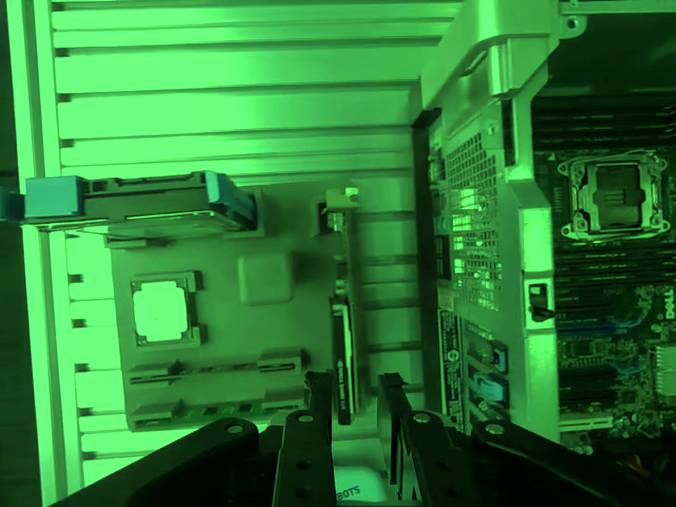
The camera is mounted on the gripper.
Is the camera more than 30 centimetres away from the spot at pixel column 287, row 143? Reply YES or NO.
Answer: YES
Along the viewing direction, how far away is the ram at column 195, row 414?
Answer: 35.2 centimetres
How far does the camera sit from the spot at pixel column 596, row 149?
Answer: 36.7 centimetres
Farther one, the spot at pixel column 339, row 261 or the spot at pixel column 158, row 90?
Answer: the spot at pixel column 158, row 90
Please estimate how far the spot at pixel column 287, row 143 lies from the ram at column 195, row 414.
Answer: 25.0 centimetres
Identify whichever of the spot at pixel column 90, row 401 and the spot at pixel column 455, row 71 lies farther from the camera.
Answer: the spot at pixel column 90, row 401
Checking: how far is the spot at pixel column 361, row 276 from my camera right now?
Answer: 37.9 centimetres
